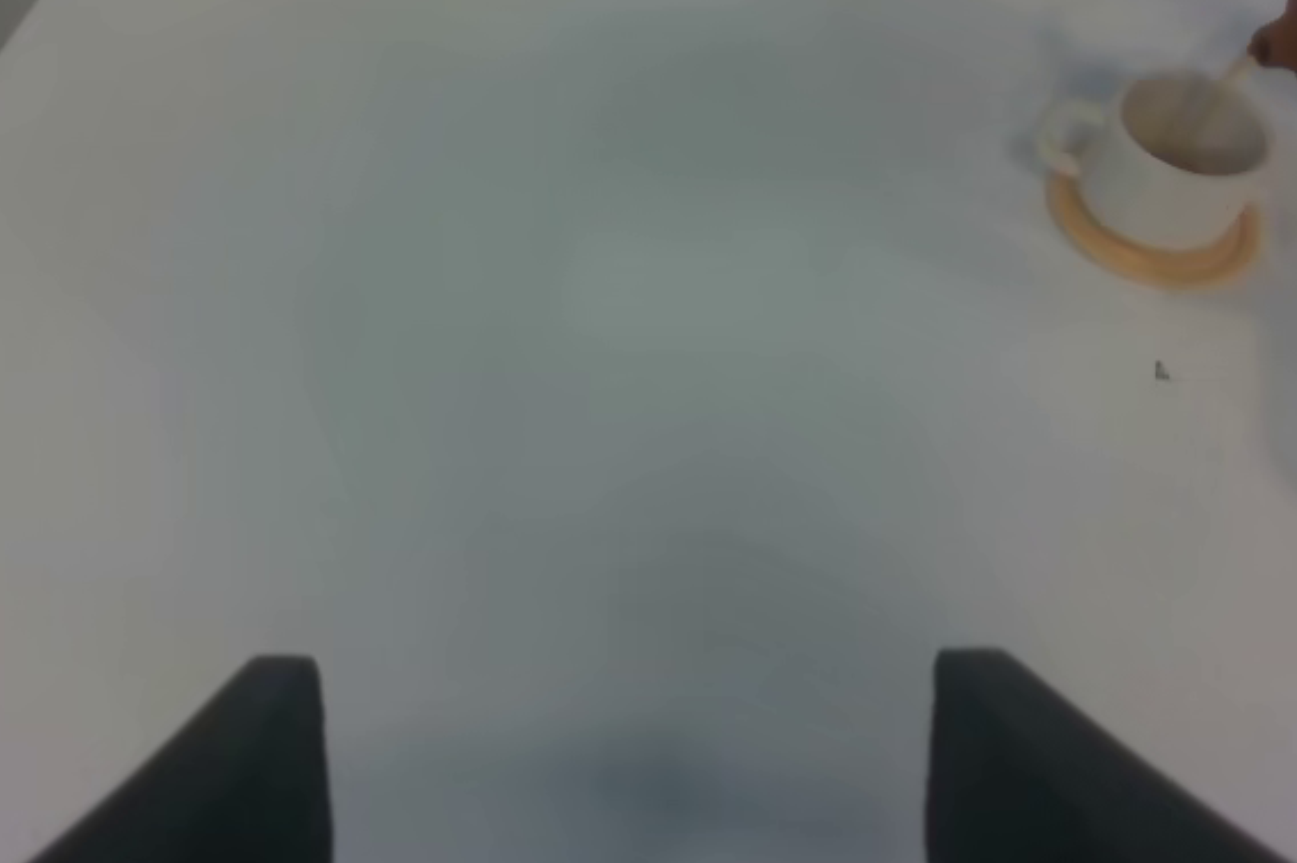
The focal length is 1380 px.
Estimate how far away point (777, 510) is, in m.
0.41
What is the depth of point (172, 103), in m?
0.51
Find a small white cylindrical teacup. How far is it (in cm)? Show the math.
Position in the image: (1181, 156)
Endpoints: (1092, 215), (1223, 84)
Apparent size = sqrt((1223 - 1092)**2 + (215 - 84)**2) = 185 px
Actual size ~ 6.1 cm
Distance = focal length * actual size / apparent size = 1380 * 6.1 / 185 = 45.5 cm
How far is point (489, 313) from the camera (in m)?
0.46
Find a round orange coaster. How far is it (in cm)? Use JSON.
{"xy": [1167, 268], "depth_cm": 47.8}
